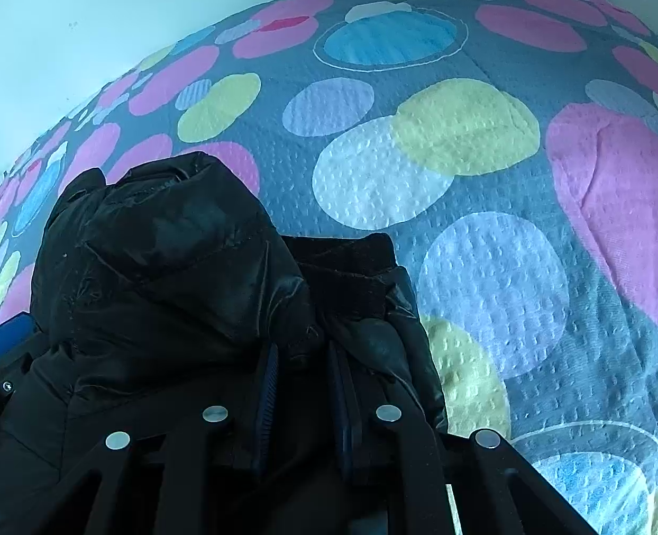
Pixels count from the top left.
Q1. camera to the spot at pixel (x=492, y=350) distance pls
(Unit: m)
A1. The depth is 0.119 meters.

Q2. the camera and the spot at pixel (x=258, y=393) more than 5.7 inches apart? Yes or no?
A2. No.

